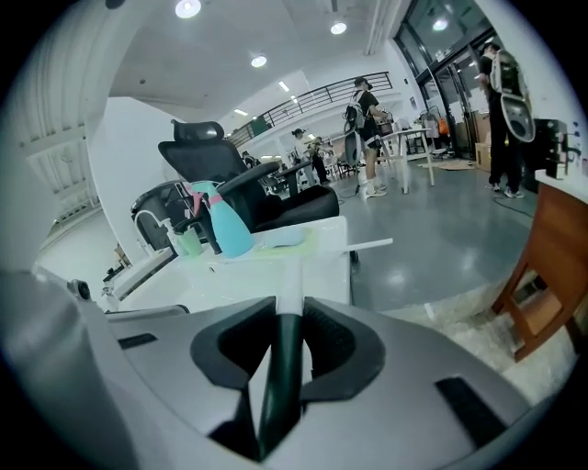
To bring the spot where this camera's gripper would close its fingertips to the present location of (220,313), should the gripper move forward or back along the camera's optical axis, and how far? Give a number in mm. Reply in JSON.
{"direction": "back", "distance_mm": 37}

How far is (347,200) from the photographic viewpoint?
196.8cm

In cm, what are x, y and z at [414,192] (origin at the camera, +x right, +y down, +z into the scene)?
(150.5, -48.7, 135.3)

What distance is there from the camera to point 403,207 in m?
1.17

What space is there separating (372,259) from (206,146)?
3.915 ft

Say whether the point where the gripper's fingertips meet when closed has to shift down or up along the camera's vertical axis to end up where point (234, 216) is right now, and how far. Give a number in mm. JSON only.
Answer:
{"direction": "up", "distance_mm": 88}

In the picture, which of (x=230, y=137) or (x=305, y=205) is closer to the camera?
(x=305, y=205)

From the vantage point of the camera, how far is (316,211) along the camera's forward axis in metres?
0.50

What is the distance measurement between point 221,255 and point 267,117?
6.31 m

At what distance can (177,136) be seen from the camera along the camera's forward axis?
48.0 cm

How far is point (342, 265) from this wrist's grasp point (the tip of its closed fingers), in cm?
9.9

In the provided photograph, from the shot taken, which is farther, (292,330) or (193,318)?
(292,330)

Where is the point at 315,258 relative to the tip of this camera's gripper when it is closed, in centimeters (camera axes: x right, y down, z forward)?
(4.1, -1.3, 9.6)

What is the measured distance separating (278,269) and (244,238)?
0.13 meters

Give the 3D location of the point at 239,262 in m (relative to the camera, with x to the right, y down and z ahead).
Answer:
(-0.116, 0.066, 0.288)

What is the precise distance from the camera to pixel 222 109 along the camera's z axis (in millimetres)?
4256

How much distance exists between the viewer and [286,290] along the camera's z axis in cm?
10.7

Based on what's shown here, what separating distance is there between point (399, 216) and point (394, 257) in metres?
0.58

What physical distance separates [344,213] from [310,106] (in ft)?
16.58

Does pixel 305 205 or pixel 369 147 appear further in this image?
pixel 369 147

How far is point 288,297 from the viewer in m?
0.10

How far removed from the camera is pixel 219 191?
298mm

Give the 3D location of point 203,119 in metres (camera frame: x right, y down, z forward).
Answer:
(-3.847, -4.836, 4.386)

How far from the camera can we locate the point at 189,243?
0.41 metres

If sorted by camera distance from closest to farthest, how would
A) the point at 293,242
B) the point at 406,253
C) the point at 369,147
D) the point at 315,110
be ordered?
1. the point at 293,242
2. the point at 406,253
3. the point at 369,147
4. the point at 315,110

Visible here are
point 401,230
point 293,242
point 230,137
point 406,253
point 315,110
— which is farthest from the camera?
point 230,137

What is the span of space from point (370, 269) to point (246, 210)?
73.2 centimetres
